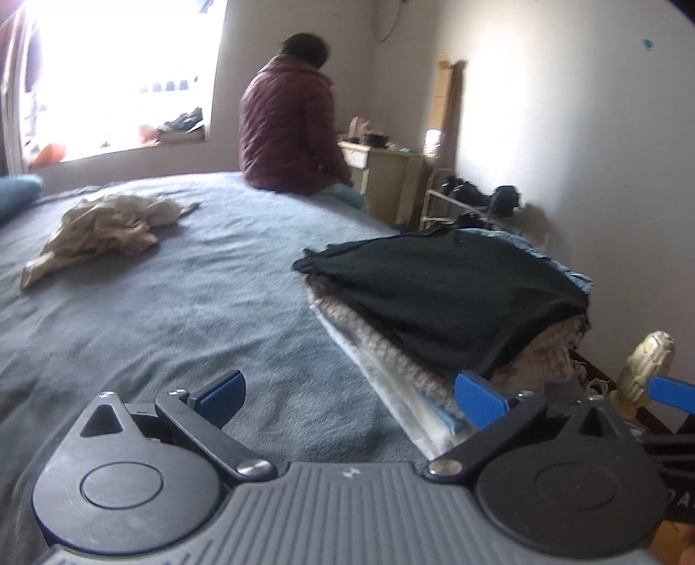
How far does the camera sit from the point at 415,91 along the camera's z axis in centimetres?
172.0

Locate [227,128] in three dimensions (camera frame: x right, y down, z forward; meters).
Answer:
(-0.828, -1.110, 1.846)

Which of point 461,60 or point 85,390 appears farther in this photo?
point 461,60

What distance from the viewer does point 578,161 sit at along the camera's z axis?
1056 mm

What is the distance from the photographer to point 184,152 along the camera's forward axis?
1.800 m

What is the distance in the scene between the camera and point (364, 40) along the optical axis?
6.043ft

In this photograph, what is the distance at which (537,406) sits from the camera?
81 mm

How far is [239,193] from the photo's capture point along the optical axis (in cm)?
109.7

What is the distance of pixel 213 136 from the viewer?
1.832 m

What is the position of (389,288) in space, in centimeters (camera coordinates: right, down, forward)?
(3.7, -0.6, 30.6)

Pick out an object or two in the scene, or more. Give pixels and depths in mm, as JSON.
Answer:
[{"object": "crumpled beige garment", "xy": [104, 230], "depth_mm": 542}, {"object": "grey-blue bedspread", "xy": [196, 304], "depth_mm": 470}, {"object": "maroon jacket", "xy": [287, 126], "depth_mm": 1105}, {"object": "folded black garment", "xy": [443, 291], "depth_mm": 279}]

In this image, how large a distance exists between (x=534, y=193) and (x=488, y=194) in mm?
278

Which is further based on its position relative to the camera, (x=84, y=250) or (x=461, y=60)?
(x=461, y=60)

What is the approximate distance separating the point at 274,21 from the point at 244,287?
213.3 centimetres

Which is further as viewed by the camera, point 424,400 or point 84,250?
point 84,250

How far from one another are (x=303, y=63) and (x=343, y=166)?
48.8 cm

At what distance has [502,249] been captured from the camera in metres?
0.393

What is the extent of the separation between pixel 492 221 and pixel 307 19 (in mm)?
1858
